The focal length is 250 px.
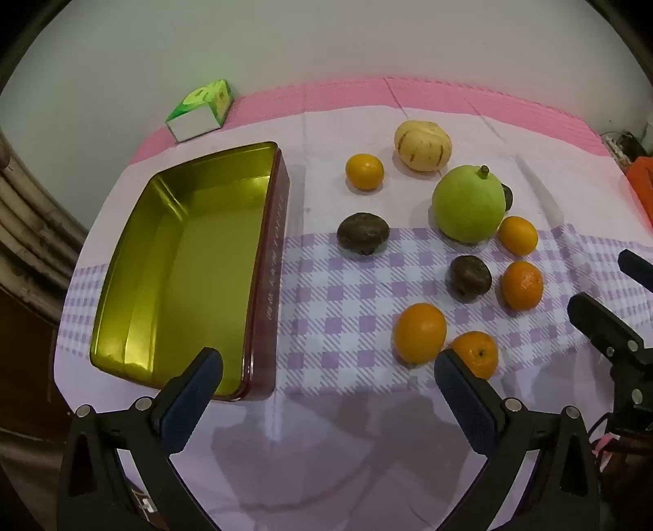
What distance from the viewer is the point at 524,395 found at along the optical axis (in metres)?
0.14

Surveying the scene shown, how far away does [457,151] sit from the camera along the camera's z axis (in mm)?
260

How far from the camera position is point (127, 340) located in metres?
0.20

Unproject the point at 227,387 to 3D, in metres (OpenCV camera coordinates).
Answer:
(-0.079, 0.087, 0.172)

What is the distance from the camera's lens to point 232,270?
219mm

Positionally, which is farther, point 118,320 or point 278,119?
point 278,119

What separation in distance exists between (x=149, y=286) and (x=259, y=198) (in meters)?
0.15

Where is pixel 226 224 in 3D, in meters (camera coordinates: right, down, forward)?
(-0.106, -0.056, 0.245)

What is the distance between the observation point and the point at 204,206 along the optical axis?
263mm

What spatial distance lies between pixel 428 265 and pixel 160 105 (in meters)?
0.63

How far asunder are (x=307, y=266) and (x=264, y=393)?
108mm

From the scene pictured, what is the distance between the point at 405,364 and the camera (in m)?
0.17

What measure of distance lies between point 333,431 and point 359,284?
0.373ft

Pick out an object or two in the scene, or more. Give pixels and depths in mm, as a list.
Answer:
- tin [180,266]: 229 mm

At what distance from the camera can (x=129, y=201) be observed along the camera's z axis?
1.009ft

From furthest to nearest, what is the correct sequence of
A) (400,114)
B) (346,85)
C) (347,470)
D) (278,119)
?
(346,85) > (278,119) > (400,114) > (347,470)

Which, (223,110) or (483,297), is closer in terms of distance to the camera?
(483,297)

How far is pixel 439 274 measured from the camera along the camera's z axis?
0.19 metres
